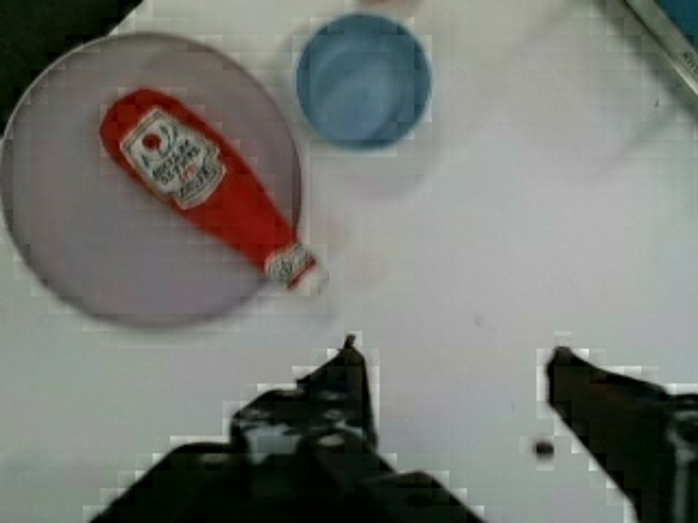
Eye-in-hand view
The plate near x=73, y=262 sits 0.55 meters from the camera.
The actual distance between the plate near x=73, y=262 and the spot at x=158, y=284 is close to 0.07 meters.
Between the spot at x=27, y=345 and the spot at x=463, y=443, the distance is 0.37 meters.
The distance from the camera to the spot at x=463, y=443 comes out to 0.57 meters.
